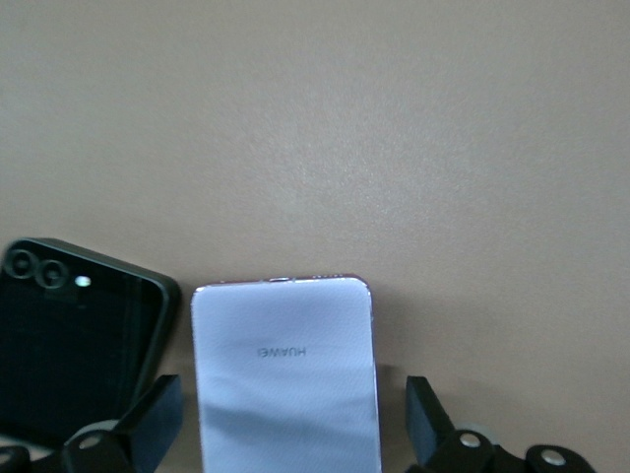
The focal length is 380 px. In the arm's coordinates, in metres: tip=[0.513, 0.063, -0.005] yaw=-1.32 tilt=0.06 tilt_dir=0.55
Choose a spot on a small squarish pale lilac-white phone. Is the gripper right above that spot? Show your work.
Small squarish pale lilac-white phone: at (285, 374)
Spot straight below the gripper: (294, 385)
Gap right in the picture ≈ -0.001 m
Gap up in the picture ≈ 0.013 m
Picture right, in the arm's axes = (cos(yaw), sin(yaw)) = (cos(-1.32), sin(-1.32)) = (0.248, -0.969)
Picture up, in the arm's axes = (-sin(yaw), cos(yaw)) = (0.969, 0.248)
Move = gap right * picture right + gap up * picture up = -0.001 * (0.248, -0.969) + 0.013 * (0.969, 0.248) = (0.012, 0.004) m
Target = tip + move = (0.513, 0.063) + (0.012, 0.004) = (0.525, 0.067) m
Distance to move = sqrt(0.012^2 + 0.004^2) = 0.013 m
Lined up (within 0.02 m)? 0.013 < 0.02, so yes
